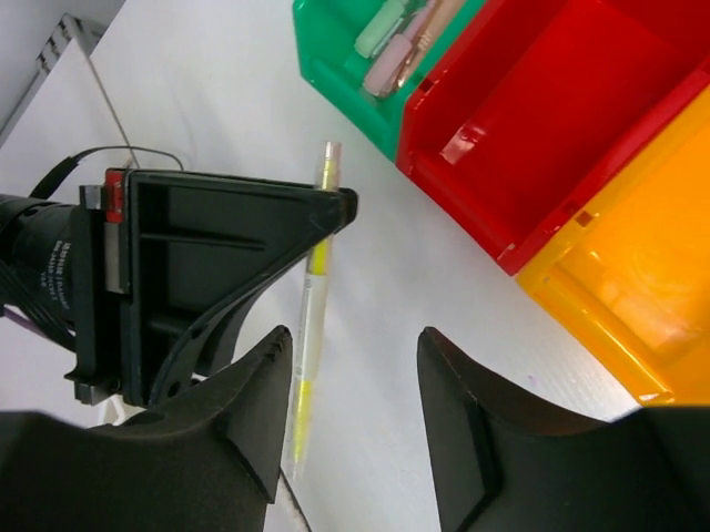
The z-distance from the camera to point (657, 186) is 27.3 cm.
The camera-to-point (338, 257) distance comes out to 39.0 cm.
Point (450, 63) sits 25.6 cm from the camera.
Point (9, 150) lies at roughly 64.3 cm from the camera.
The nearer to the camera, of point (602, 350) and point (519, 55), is point (602, 350).
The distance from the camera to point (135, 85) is 50.7 cm.
